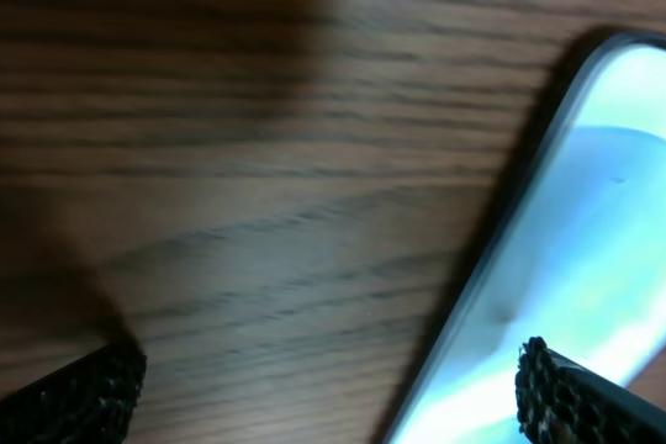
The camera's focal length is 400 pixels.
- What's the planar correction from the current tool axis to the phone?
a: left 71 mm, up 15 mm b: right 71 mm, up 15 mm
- b
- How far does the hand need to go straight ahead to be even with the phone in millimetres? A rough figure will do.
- 18 mm.
